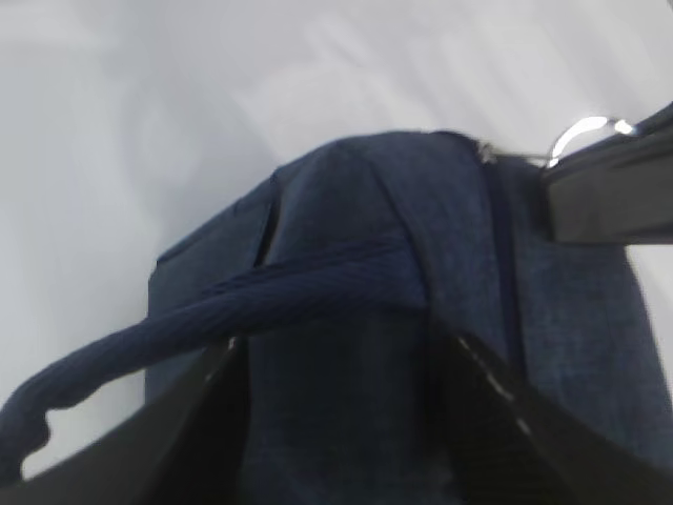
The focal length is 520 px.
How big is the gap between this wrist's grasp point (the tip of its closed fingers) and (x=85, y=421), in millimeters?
226

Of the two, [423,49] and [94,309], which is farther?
[423,49]

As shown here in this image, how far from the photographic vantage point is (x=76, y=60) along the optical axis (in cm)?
33.0

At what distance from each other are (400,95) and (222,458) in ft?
1.141

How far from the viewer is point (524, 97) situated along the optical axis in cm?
46.0

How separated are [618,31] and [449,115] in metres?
0.233

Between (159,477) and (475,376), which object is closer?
(159,477)

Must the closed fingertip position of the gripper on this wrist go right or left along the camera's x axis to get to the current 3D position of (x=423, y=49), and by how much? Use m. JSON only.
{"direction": "right", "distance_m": 0.070}

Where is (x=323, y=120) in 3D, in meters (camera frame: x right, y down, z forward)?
(-0.010, -0.084, 0.380)

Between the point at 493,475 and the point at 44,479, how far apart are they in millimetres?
80

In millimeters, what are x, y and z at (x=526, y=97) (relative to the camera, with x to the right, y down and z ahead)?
(168, -122, 461)

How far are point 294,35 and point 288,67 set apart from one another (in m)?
0.030

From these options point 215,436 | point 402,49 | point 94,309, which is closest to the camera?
point 215,436

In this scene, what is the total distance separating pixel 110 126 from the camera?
32.7 centimetres

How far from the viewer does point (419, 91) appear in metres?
0.420

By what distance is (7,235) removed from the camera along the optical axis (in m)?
0.297

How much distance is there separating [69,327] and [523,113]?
1.264ft

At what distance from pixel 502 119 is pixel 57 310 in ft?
1.189

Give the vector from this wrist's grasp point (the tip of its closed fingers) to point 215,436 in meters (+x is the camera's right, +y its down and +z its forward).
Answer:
(-0.028, 0.006, -0.014)

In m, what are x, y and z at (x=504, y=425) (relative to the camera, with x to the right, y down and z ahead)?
(0.031, 0.035, 0.096)

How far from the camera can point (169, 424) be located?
0.086 meters

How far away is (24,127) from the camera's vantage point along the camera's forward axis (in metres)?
0.314

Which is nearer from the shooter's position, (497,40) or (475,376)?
(475,376)

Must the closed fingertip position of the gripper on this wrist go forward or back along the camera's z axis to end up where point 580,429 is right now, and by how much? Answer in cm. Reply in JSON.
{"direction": "back", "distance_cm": 3.4}

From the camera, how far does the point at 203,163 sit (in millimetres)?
341

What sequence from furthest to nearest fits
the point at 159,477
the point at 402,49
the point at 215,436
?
the point at 402,49 → the point at 215,436 → the point at 159,477

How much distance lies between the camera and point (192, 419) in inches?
3.61
